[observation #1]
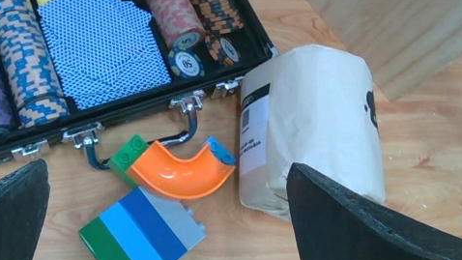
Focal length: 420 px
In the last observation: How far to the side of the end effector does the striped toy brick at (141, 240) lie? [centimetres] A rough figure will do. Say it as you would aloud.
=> Two centimetres left.
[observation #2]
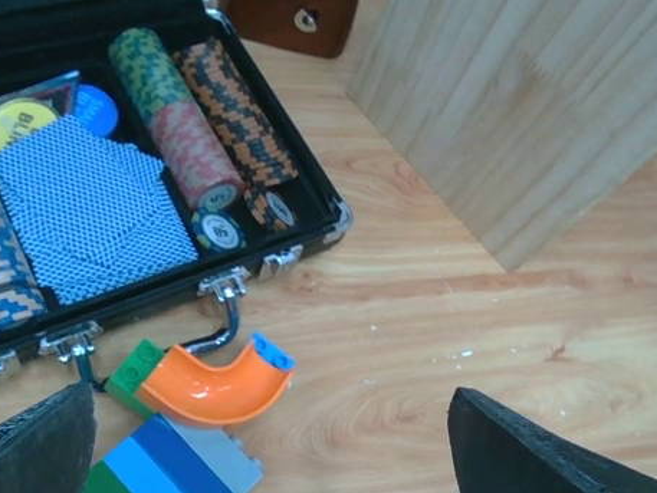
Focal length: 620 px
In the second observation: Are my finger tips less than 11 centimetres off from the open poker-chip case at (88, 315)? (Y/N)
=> N.
